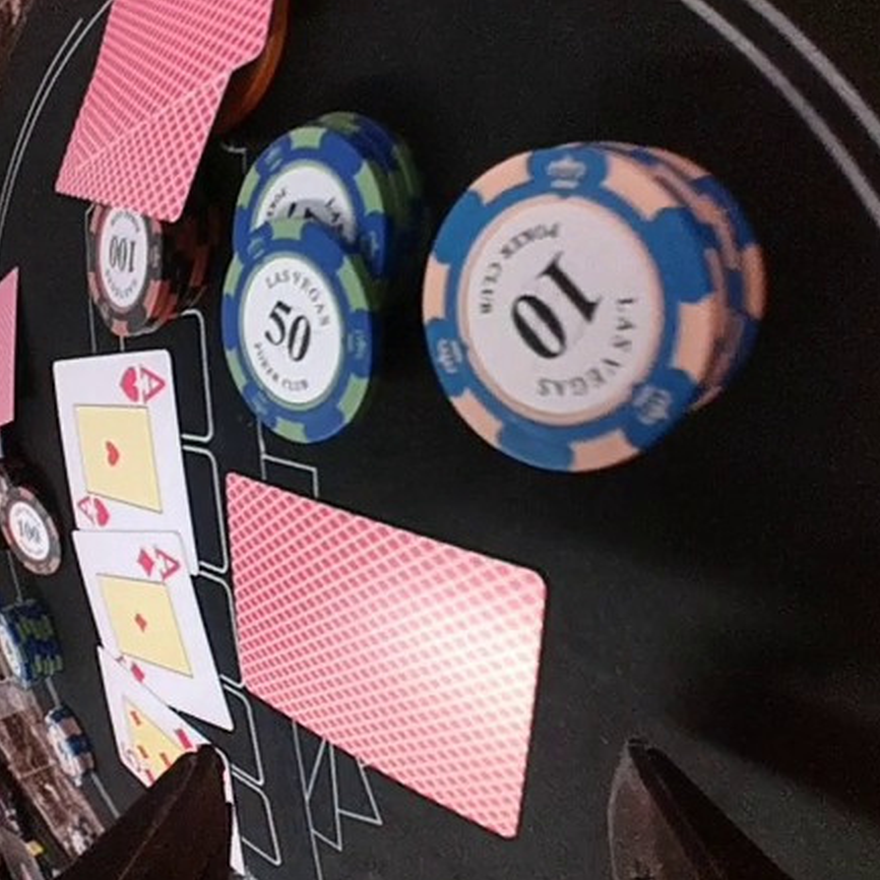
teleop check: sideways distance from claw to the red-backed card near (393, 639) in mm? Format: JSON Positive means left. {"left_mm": 6}
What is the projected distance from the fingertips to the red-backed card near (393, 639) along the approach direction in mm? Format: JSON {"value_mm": 46}
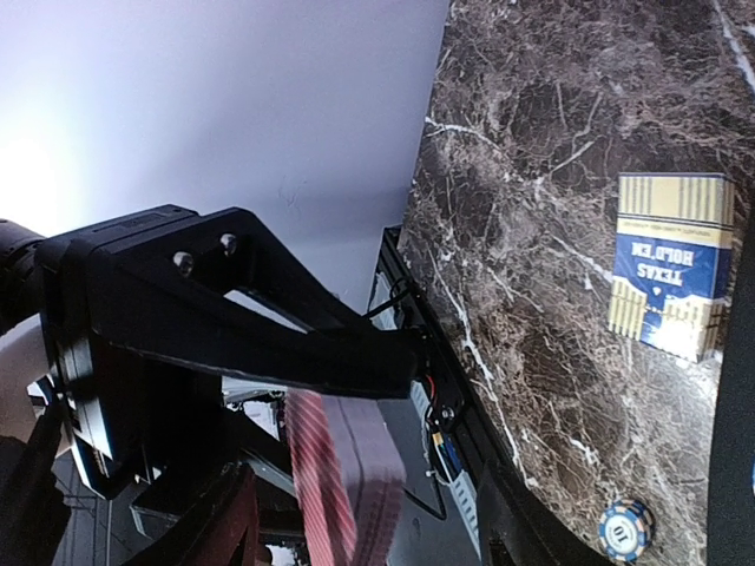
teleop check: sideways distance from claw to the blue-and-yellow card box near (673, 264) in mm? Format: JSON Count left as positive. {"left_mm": -150}
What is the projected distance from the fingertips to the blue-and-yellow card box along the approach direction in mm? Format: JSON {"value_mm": 87}
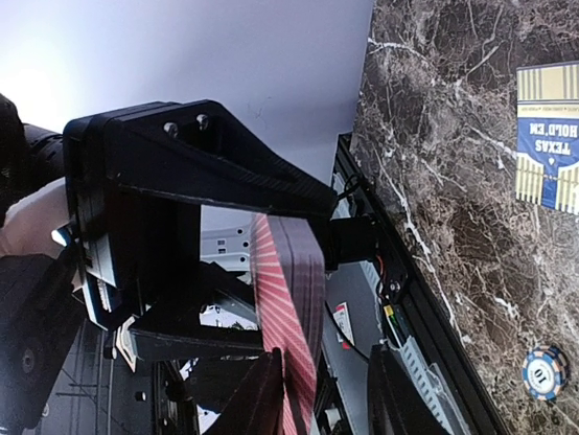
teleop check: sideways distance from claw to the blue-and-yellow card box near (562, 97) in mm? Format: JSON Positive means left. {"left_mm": -141}
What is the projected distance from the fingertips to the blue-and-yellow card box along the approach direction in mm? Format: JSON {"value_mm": 120}
